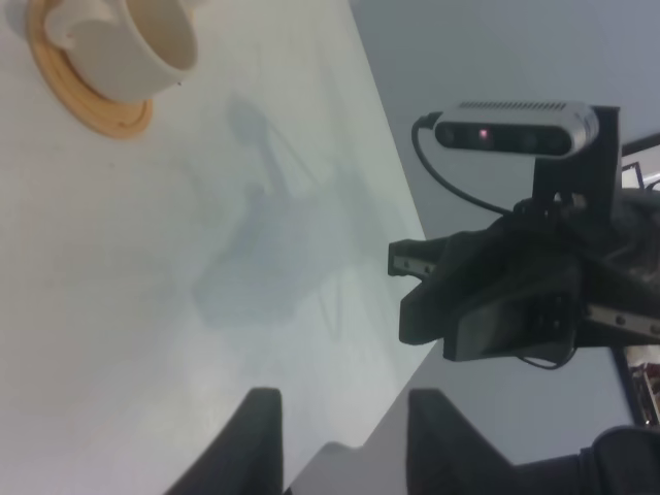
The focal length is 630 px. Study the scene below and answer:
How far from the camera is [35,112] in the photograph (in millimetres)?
250

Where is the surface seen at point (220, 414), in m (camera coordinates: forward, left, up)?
(0.310, 0.053, -0.083)

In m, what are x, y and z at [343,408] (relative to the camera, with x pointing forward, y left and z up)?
(0.439, -0.011, -0.114)

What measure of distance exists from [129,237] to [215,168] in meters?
0.099

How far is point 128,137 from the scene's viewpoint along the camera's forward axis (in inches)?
11.75

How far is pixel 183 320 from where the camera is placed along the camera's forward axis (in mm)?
300

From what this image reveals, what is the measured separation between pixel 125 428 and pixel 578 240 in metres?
0.216

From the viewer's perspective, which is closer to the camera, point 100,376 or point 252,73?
point 100,376

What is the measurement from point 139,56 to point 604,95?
768 mm

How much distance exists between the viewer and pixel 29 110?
248mm

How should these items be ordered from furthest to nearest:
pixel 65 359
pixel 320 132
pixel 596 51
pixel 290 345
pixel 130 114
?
pixel 596 51, pixel 320 132, pixel 290 345, pixel 130 114, pixel 65 359

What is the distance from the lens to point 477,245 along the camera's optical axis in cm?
29.4

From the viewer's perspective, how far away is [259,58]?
47.6 cm

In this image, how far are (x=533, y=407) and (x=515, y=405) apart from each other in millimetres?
29

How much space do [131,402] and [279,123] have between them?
0.906 feet

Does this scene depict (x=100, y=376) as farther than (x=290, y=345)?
No

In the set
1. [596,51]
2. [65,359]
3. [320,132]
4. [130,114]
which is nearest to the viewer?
[65,359]

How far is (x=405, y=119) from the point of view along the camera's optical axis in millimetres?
908

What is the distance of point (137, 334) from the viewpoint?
0.269 meters

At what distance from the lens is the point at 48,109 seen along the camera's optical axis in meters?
0.258

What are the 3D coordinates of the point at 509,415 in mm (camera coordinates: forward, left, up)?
(1035, -297, -279)

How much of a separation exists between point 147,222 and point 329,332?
194 mm

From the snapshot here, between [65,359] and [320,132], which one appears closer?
[65,359]
